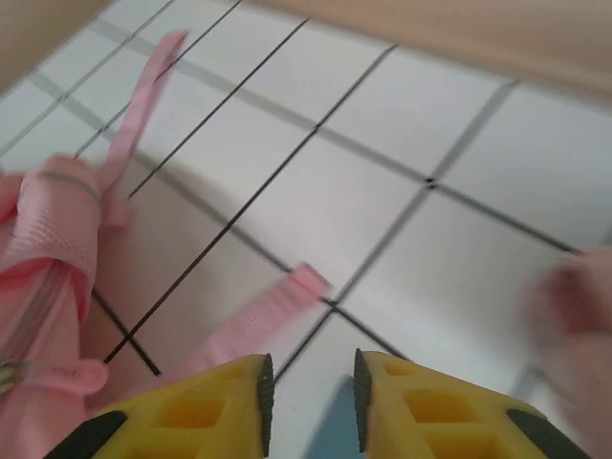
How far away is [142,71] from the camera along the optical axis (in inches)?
15.76

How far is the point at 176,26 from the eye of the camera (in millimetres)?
424

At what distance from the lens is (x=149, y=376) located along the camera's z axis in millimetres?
236

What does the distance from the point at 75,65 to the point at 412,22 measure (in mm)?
391

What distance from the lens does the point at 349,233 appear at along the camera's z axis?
243mm

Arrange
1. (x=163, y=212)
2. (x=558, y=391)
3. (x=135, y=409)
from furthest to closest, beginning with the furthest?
(x=163, y=212)
(x=558, y=391)
(x=135, y=409)

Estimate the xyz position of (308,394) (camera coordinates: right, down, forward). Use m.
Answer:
(0.001, 0.088, 0.205)

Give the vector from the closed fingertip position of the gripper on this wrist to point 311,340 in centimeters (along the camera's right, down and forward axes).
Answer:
(0.1, 2.8, 12.5)

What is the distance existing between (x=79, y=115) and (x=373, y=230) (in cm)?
34.4

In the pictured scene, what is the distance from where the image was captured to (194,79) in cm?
36.6

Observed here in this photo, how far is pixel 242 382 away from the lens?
7.3 centimetres

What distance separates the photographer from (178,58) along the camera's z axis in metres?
0.392

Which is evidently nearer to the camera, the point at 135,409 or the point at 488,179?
the point at 135,409

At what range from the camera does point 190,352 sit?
9.29 inches

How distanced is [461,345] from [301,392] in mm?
89

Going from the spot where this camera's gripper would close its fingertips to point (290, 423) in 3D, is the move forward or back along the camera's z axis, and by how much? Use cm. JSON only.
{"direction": "forward", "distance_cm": 10.8}

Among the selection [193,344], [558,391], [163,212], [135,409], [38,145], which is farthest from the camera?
[38,145]

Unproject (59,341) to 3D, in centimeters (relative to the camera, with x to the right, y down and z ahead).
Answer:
(-13.1, 5.8, 19.9)

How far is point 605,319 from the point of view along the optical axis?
0.136 meters

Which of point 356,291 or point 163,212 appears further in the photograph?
point 163,212

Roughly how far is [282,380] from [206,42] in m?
0.346

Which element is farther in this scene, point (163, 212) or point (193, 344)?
point (163, 212)

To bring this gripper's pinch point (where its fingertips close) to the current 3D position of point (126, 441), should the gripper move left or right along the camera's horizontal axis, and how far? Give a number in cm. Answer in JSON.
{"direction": "left", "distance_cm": 2.9}

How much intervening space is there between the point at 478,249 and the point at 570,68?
0.142 m

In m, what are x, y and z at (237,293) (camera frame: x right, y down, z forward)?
(-0.044, 0.039, 0.246)

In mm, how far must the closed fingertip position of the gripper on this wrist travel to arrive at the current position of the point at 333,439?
106

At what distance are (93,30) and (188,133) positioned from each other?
0.280 m
